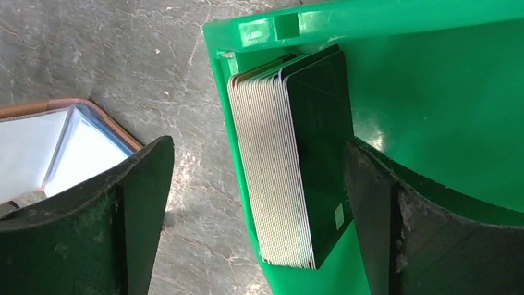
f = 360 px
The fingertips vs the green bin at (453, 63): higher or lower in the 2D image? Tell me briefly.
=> The fingertips are lower in the 2D image.
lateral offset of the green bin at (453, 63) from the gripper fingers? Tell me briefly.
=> 8.8 cm to the right or so.
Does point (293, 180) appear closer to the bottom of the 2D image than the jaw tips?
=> Yep.
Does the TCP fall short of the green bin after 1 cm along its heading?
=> yep
